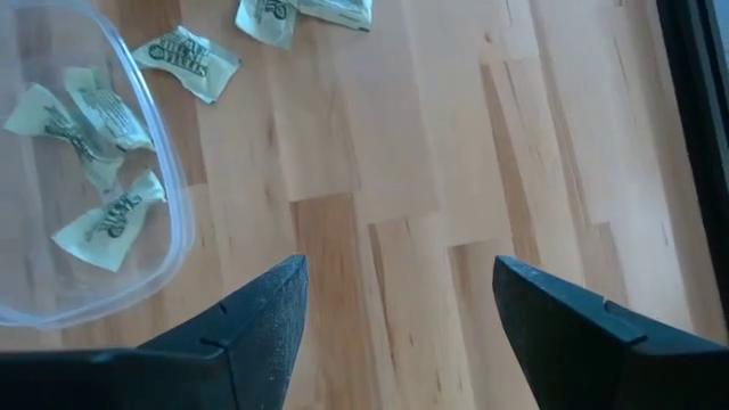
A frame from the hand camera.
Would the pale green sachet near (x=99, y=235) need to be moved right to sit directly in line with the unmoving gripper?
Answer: Yes.
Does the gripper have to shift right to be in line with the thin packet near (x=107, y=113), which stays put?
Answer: No.
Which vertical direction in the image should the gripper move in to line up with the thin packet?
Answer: up
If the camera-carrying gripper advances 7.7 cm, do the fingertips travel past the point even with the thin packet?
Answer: No.
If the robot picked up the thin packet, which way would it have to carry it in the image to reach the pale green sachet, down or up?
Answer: down
